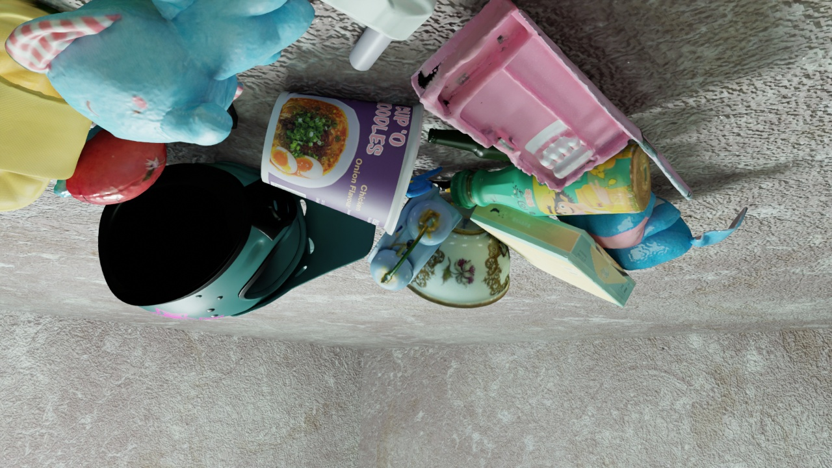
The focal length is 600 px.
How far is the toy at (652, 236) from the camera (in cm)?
71.3
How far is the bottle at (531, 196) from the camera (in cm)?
63.8
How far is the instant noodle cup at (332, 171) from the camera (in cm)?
52.7
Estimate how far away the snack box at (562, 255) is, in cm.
73.9
